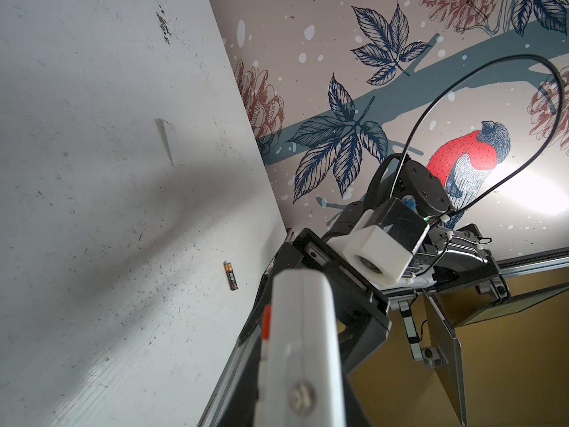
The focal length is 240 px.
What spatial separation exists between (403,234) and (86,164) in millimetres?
281

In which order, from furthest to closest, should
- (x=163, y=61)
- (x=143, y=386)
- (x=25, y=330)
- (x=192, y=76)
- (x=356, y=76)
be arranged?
(x=356, y=76) > (x=192, y=76) > (x=163, y=61) > (x=143, y=386) > (x=25, y=330)

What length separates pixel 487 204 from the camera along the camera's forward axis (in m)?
0.675

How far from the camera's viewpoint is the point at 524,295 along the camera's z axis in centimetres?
57.5

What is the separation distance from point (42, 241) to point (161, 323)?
0.132m

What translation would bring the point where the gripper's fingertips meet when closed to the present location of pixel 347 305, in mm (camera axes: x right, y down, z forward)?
(53, 25, 112)

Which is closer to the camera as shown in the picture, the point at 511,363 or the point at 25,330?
the point at 25,330

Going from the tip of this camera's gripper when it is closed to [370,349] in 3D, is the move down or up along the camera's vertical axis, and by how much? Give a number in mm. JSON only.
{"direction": "down", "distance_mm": 50}

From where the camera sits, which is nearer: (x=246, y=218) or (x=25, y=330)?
(x=25, y=330)

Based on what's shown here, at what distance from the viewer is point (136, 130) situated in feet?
0.981

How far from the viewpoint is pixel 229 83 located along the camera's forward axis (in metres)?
0.627

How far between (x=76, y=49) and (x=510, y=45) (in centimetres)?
85.1

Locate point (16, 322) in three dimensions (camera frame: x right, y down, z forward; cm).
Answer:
(-17.7, 6.7, 16.5)

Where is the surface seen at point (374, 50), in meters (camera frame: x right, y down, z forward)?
(0.243, -0.409, 0.628)

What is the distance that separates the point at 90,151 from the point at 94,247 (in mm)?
89

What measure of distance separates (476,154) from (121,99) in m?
0.802

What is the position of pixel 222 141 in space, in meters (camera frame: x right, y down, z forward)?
(-0.130, -0.143, 0.508)

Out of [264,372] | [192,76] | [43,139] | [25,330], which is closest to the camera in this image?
[264,372]

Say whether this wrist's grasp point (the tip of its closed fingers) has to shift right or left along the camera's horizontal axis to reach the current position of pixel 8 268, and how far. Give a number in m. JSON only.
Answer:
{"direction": "left", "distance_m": 0.187}

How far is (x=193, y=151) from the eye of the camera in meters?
0.402

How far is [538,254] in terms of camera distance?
0.693m

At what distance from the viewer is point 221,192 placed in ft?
1.486

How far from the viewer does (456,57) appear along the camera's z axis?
588mm

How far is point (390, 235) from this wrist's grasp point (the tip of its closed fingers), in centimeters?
9.0

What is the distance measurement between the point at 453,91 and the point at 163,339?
793 millimetres

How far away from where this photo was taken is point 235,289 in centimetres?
41.7

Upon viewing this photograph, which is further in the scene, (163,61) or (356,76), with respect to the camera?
(356,76)
